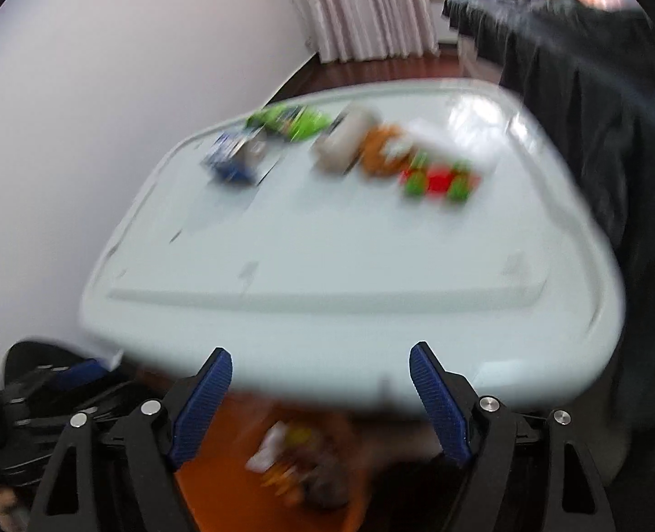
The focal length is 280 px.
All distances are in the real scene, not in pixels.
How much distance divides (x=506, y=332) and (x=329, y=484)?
13.70 inches

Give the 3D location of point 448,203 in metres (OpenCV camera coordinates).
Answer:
(0.109, -0.057, 0.233)

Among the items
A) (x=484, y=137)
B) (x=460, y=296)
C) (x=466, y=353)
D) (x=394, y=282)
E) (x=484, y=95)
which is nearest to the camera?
(x=466, y=353)

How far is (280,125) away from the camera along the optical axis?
339mm

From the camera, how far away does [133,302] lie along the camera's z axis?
0.274m

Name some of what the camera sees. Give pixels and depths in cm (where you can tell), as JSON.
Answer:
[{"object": "green wrapper", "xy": [291, 119], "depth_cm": 34.7}, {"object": "red-green toy car", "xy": [439, 181], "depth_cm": 23.0}, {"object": "white wall", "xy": [90, 98]}]

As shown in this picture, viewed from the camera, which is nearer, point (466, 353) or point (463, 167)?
point (466, 353)

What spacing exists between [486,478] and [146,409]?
0.306ft

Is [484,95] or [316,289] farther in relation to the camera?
[484,95]

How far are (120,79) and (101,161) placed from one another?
25.6cm

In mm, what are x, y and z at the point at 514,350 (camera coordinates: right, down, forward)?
(124, 54, 148)

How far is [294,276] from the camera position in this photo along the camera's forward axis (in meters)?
0.231

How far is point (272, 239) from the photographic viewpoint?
263 millimetres

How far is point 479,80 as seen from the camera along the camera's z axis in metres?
0.767

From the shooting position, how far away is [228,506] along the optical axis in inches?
10.19

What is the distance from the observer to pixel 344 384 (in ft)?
0.565

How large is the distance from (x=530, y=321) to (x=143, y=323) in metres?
0.352

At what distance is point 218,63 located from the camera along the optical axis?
829 mm
